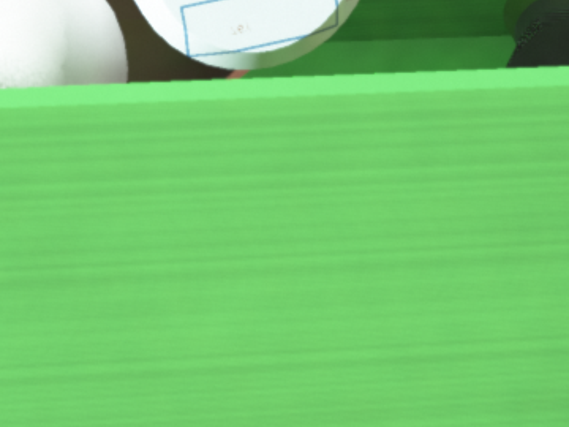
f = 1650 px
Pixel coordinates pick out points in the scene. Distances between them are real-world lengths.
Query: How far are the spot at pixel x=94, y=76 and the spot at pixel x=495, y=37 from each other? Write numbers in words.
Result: fourteen inches
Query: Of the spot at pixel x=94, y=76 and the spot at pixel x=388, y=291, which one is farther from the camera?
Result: the spot at pixel x=94, y=76
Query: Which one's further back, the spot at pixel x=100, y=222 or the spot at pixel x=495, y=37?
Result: the spot at pixel x=495, y=37
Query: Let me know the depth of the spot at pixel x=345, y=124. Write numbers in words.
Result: twelve inches
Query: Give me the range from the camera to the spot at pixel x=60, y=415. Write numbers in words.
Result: thirteen inches
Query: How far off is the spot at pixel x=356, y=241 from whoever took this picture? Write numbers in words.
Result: twelve inches
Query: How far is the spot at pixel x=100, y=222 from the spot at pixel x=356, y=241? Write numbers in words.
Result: two inches
